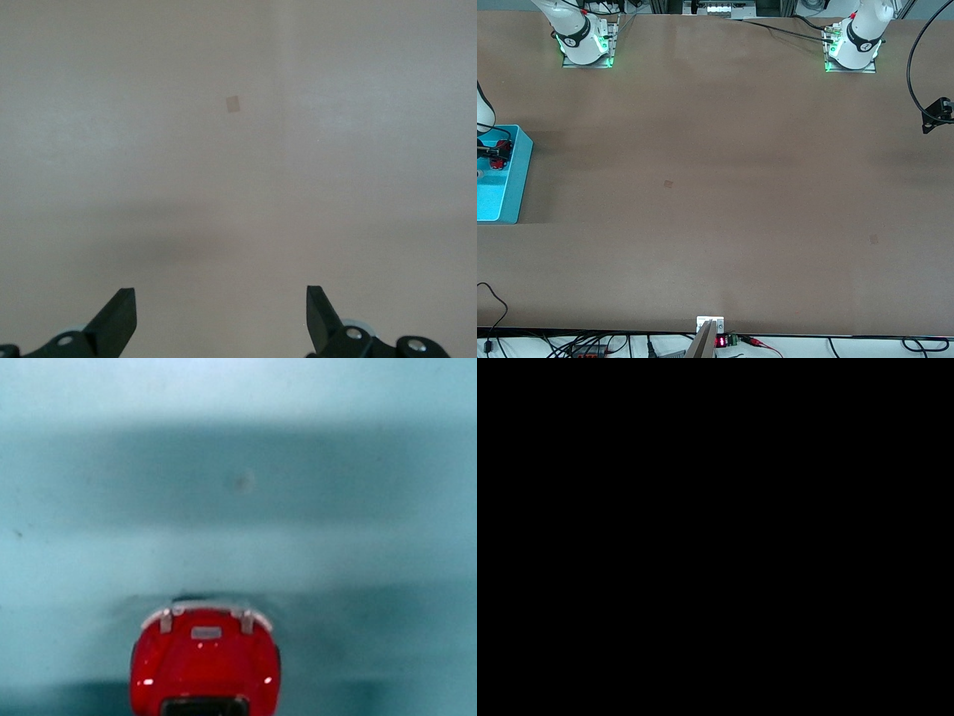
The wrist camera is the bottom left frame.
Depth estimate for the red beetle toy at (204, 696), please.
Roughly 12.9 centimetres

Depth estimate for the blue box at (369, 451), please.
Roughly 14.8 centimetres

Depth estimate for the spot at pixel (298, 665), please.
Roughly 16.9 centimetres

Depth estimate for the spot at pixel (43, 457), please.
Roughly 14.4 centimetres

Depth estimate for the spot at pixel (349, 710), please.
Roughly 17.5 centimetres

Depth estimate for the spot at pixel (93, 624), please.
Roughly 16.1 centimetres

